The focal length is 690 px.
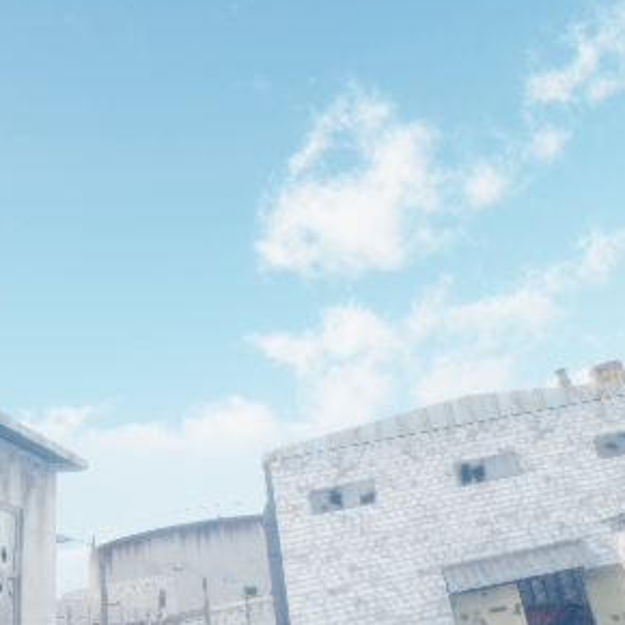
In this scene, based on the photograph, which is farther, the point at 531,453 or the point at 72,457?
the point at 531,453

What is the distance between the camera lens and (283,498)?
30.2 m

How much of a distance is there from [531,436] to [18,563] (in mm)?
23887

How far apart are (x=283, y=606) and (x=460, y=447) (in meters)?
12.1

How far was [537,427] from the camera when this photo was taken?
3068cm

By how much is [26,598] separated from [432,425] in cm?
2149

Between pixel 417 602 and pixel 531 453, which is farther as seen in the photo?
pixel 531 453

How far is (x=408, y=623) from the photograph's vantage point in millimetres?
27982

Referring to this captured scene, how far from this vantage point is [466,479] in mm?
43240

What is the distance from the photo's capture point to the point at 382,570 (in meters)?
28.8

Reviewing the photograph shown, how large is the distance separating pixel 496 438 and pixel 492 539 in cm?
431

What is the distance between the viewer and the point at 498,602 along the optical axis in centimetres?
2718

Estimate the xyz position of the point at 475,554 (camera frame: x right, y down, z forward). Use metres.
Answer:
(6.94, 10.14, 28.81)

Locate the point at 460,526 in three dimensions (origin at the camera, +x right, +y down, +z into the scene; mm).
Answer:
(6410, 9117, 29274)

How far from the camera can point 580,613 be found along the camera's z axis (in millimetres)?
35529

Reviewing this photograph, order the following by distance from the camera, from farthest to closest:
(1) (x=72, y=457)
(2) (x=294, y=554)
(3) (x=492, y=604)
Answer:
1. (2) (x=294, y=554)
2. (3) (x=492, y=604)
3. (1) (x=72, y=457)

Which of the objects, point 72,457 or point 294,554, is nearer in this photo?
point 72,457

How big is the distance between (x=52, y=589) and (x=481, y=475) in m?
34.6

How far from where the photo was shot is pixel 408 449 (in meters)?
30.7

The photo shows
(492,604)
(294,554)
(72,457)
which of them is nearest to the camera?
(72,457)

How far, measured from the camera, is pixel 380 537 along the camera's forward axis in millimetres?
29326

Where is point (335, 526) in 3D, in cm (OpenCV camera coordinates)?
(112, 911, 2963)

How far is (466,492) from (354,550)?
212 inches
